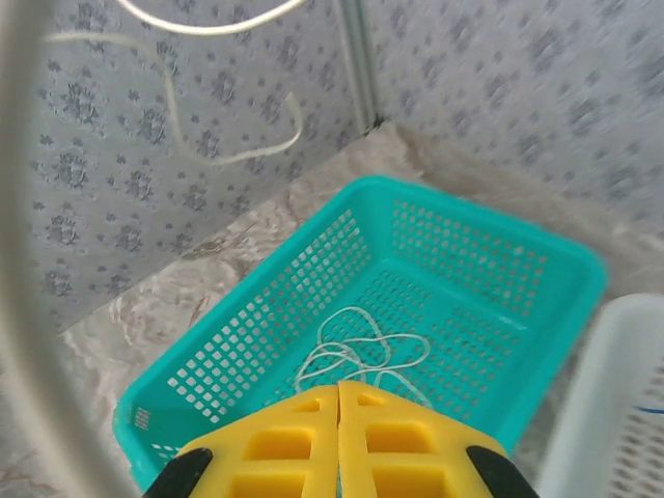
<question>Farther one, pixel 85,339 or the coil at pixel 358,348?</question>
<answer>pixel 85,339</answer>
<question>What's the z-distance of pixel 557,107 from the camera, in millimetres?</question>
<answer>468 mm</answer>
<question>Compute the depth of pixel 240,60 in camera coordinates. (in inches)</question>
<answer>22.6 in</answer>
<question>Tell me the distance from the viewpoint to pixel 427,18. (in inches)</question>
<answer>21.3 in</answer>
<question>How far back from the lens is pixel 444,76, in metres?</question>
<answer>0.579 m</answer>
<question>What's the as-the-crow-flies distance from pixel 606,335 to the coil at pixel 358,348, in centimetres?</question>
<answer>22.6 cm</answer>
